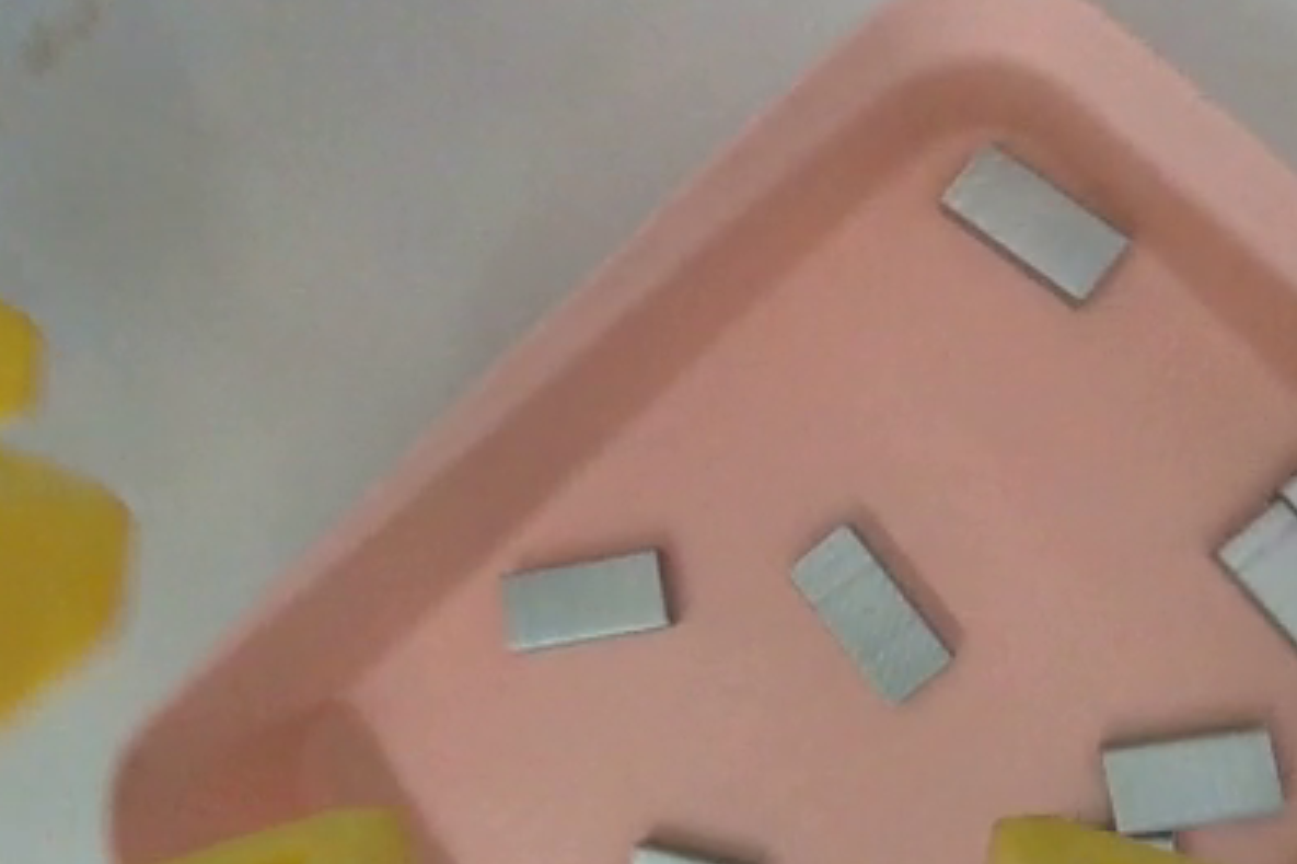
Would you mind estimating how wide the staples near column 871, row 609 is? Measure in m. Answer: About 0.013 m, judging by the image.
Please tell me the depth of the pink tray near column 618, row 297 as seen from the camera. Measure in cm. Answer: It's roughly 17.9 cm from the lens.
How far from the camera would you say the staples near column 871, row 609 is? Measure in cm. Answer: It's 20.1 cm away.
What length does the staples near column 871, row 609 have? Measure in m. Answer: I make the staples near column 871, row 609 about 0.027 m.
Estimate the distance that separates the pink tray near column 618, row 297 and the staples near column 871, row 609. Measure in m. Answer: Somewhere around 0.064 m.
